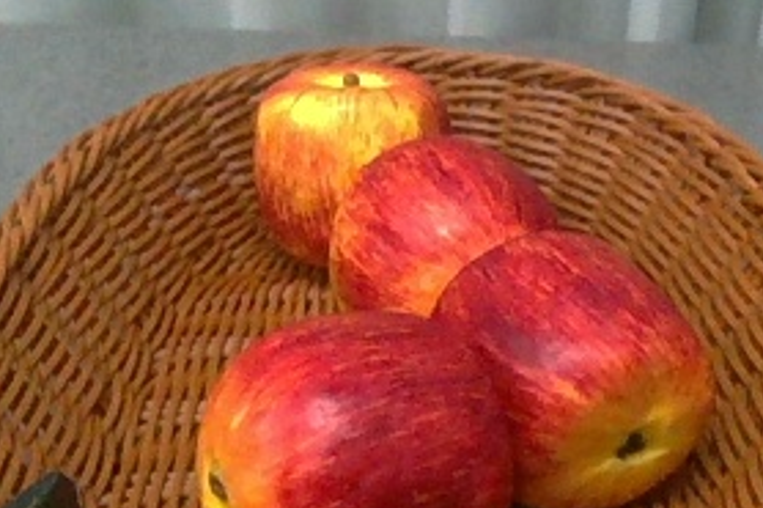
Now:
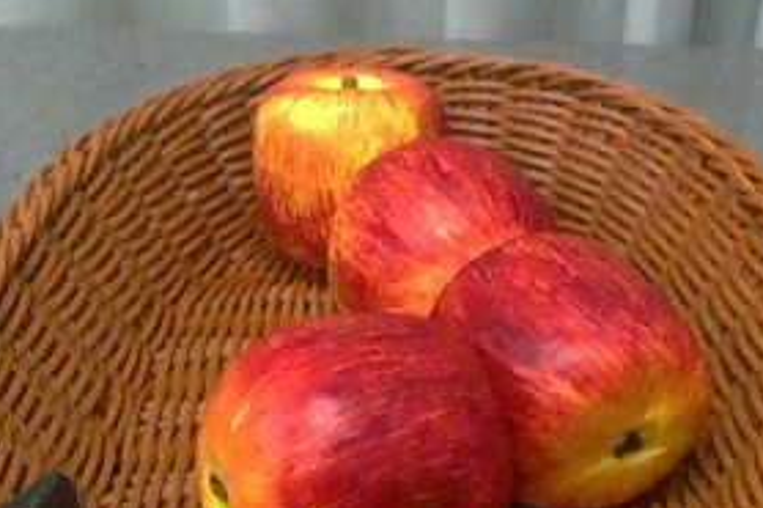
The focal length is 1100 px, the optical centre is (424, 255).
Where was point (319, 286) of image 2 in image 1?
[321, 285]
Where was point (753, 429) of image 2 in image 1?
[756, 430]
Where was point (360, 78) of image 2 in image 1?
[362, 76]
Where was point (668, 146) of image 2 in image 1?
[671, 145]
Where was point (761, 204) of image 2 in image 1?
out of view
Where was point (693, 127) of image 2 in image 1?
[696, 125]
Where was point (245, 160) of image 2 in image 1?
[247, 158]
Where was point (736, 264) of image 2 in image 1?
[740, 263]
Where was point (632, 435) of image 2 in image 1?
[634, 435]
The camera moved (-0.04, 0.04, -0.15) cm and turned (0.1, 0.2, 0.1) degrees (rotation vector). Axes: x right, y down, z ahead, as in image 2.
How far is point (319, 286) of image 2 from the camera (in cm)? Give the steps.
In image 1: (321, 285)
Lens distortion: small
Without the rotation = (321, 285) rotated by (-0.1, -0.2, -0.1) degrees = (317, 287)
Disparity in x = 317 − 319 = -2 px, too small to triangulate
Estimated depth ≈ 38.5 cm
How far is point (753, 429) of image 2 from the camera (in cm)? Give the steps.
In image 1: (756, 430)
Lens distortion: small
Without the rotation = (756, 430) rotated by (-0.1, -0.2, -0.1) degrees = (752, 431)
Disparity in y = 431 − 429 = 2 px, too small to triangulate
Estimated depth ≈ 28.7 cm
